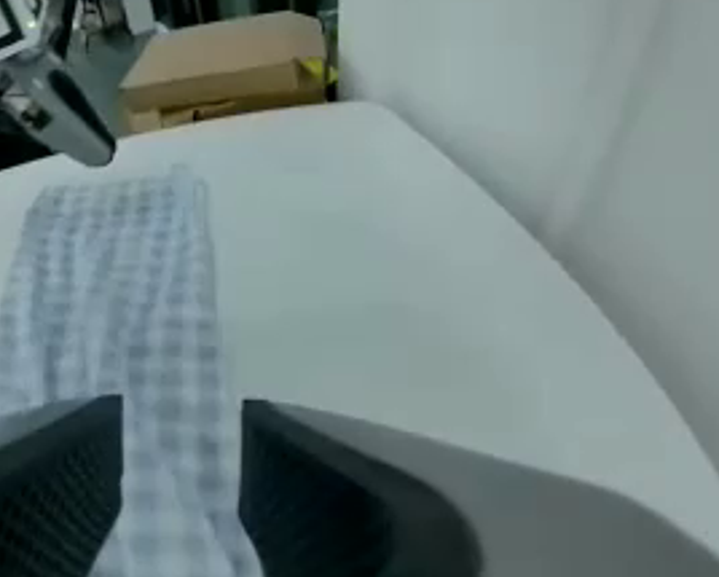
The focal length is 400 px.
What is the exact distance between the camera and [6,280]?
258 mm

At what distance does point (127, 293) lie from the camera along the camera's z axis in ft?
0.906

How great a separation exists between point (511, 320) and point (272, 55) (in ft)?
1.401

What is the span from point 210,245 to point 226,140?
0.581 feet

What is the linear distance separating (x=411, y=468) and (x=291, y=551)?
0.038 metres

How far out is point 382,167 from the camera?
16.63 inches

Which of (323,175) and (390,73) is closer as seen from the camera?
(323,175)

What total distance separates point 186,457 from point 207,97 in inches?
18.00

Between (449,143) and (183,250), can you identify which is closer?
(183,250)

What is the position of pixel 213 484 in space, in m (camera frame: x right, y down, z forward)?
(-0.071, 0.110, 0.208)

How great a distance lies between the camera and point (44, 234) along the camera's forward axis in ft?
0.985

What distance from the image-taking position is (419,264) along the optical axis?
1.117ft

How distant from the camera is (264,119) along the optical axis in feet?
1.551

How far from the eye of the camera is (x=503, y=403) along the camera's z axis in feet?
0.893

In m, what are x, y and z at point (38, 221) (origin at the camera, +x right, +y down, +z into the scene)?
(-0.309, -0.057, 0.310)

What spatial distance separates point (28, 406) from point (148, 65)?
0.511m

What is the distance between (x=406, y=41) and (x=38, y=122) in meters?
0.413

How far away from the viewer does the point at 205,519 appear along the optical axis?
0.196 meters

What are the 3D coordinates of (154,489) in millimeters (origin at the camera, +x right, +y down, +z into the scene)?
(-101, 115, 198)

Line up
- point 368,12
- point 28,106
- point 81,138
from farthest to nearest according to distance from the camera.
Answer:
point 368,12
point 81,138
point 28,106

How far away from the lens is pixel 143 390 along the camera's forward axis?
232 mm

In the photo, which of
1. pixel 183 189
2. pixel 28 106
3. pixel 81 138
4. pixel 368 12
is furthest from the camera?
pixel 368 12

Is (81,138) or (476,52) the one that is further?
(476,52)
